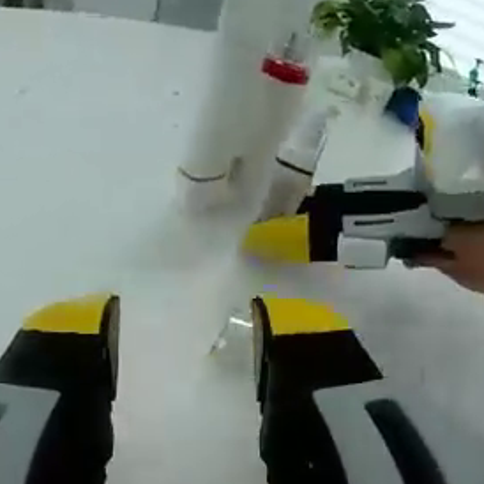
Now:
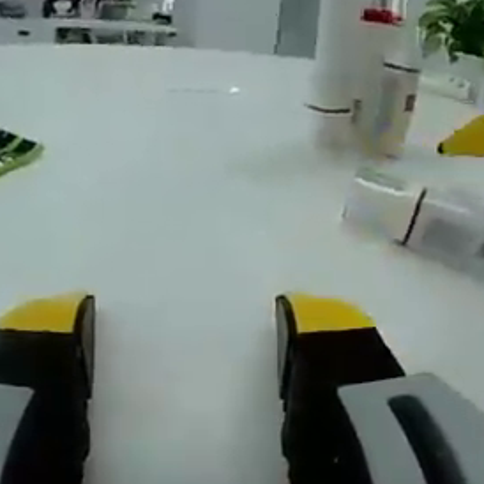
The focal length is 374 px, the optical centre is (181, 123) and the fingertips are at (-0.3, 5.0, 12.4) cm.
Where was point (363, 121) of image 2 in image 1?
[241, 177]
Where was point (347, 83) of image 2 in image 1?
[226, 146]
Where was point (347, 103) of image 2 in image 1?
[223, 168]
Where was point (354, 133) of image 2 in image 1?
[230, 192]
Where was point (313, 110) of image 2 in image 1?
[186, 176]
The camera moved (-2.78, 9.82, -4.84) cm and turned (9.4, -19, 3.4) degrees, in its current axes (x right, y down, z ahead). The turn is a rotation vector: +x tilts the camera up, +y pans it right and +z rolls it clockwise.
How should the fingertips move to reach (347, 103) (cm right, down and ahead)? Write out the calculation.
In image 1: (223, 168)
Lens distortion: significant, but it mostly cancels in the depth
Corrected for the turn = (223, 168) rotated by (-9.4, 19, -3.4) degrees = (368, 234)
Shift in y = 234 - 103 = 131 px
Pixels from centre = 234 - 123 = 111 px
Depth = (focal length * move down - pixels from centre * move ahead) / shift = (374 * 9.82 - 111 * (-4.84)) / 131 = (3672.68 - (-537.24)) / 131 = 4209.92 / 131 = 32.1 cm
Right of the camera ~ 15.3 cm
Down from the camera ~ -1.9 cm
From the fingertips = (right, down, depth) - fingertips = (15.3, -1.9, 32.1) - (-0.3, 5.0, 12.4) = (15.6, -6.9, 19.7) cm
Between the fingers? no
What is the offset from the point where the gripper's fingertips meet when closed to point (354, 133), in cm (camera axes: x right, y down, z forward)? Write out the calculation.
In image 1: (230, 192)
Lens distortion: significant, but it mostly cancels in the depth
Corrected for the turn = (230, 192) rotated by (-9.4, 19, -3.4) degrees = (380, 263)
Shift in y = 263 - 133 = 130 px
Pixels from centre = 263 - 123 = 140 px
Depth = (focal length * move down - pixels from centre * move ahead) / shift = (374 * 9.82 - 140 * (-4.84)) / 130 = (3672.68 - (-677.6)) / 130 = 4350.28 / 130 = 33.5 cm
Right of the camera ~ 16.8 cm
Down from the camera ~ 1.0 cm
From the fingertips = (right, down, depth) - fingertips = (16.8, 1.0, 33.5) - (-0.3, 5.0, 12.4) = (17.1, -4.0, 21.1) cm
Between the fingers? no
